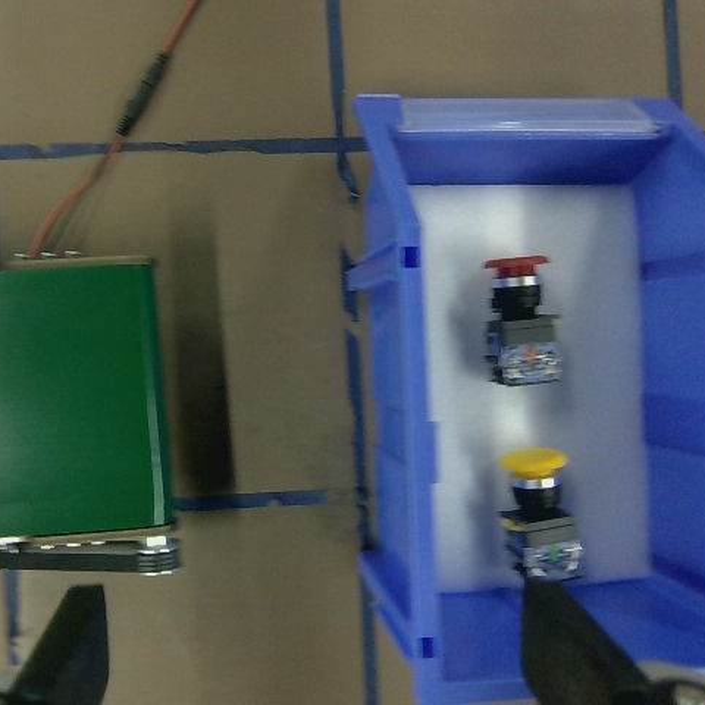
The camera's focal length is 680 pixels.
Is my end effector aligned on the yellow cap at (529, 463) inside 2 in?
No.
Along the gripper's pointing direction, would the yellow cap at (529, 463) lie beyond a 6.3 in advance?
Yes.
